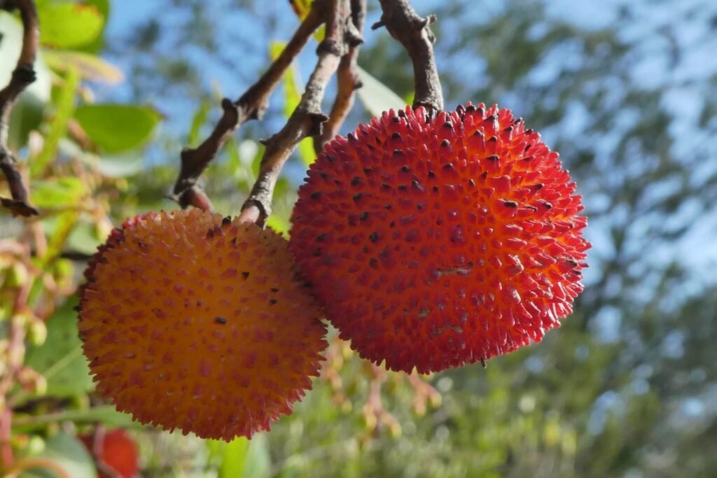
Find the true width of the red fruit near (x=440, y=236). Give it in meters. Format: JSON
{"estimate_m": 0.022}
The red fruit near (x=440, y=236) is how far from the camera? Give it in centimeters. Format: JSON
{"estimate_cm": 8.4}
